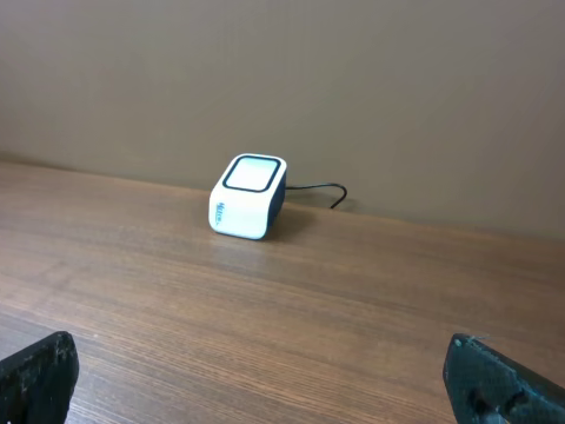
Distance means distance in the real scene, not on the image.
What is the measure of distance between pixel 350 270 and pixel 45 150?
705 mm

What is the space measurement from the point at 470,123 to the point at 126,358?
1.707 feet

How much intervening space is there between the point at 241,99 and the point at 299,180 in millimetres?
166

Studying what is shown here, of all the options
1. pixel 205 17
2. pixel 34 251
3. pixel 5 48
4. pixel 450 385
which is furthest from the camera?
pixel 5 48

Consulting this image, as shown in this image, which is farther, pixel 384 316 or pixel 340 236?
pixel 340 236

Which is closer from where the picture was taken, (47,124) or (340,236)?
(340,236)

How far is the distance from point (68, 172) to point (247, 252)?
50.0 centimetres

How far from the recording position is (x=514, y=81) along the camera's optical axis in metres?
0.512

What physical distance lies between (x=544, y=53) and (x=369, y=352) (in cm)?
43.3

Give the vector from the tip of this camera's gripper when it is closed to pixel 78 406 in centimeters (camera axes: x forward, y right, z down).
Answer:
(19.1, -15.3, 11.7)

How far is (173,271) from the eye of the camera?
1.510 ft

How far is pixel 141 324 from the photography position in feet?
1.225

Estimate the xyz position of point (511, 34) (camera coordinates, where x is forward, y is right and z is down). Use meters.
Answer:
(0.493, 0.288, -0.223)

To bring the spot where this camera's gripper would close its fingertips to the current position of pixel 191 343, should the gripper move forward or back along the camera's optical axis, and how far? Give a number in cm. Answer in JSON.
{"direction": "forward", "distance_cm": 25.9}

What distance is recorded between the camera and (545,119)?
0.519 metres

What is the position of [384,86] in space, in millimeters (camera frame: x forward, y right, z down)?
(559, 146, -181)

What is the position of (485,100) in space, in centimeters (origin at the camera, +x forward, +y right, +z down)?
(53.0, 27.4, -15.1)

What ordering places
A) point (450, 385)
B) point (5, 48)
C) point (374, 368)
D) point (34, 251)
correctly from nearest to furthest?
point (450, 385) < point (374, 368) < point (34, 251) < point (5, 48)

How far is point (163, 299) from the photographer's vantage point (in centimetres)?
41.0

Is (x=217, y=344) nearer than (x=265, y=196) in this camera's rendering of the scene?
Yes

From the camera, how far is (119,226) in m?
0.559

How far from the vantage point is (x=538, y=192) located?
0.557 metres

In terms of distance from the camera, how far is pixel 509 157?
0.550 m

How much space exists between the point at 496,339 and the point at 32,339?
1.453ft

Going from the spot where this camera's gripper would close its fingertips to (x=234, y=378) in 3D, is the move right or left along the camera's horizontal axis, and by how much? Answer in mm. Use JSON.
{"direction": "left", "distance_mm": 35}

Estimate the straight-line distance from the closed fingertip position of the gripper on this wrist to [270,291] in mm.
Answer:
341

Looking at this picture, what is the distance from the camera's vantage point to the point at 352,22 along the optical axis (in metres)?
0.538
